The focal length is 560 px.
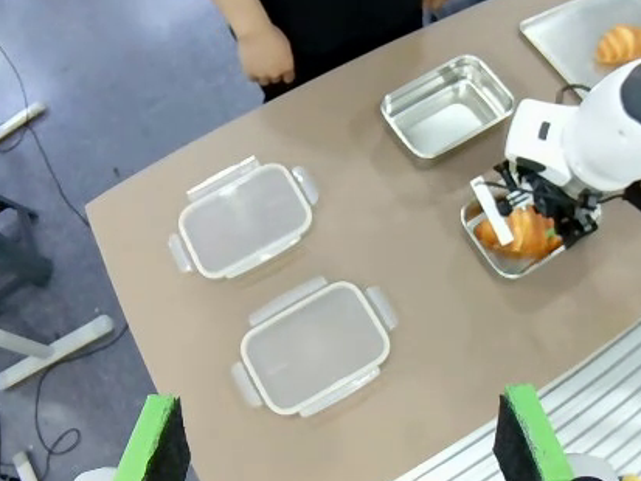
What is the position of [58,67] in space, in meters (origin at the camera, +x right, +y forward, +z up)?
(-1.138, 2.183, 0.748)

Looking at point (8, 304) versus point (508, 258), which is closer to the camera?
point (508, 258)

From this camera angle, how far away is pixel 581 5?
91.7 cm

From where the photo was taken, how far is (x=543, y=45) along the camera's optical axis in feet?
2.926

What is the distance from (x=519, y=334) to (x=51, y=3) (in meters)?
2.581

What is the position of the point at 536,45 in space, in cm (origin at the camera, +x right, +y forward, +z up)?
(36.9, 88.3, 33.7)

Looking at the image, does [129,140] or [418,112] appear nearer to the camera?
[418,112]

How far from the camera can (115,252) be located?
0.845 metres

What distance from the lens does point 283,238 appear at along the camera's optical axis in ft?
2.653

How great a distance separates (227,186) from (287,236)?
13.3 centimetres

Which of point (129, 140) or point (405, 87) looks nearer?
point (405, 87)

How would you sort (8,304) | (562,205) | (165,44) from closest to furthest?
(562,205)
(8,304)
(165,44)

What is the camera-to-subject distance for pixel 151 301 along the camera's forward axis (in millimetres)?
811

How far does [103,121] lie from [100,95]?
137mm

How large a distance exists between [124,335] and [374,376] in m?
1.252

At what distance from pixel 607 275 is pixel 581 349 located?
0.395 feet

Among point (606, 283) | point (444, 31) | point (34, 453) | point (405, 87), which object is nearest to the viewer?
point (606, 283)

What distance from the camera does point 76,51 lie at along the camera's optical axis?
2200mm

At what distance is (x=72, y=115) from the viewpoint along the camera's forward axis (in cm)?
207.8

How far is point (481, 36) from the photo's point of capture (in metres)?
0.914

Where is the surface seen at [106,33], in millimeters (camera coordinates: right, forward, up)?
(-931, 2211, 895)

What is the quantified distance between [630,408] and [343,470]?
48.9cm

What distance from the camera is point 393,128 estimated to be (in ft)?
2.658
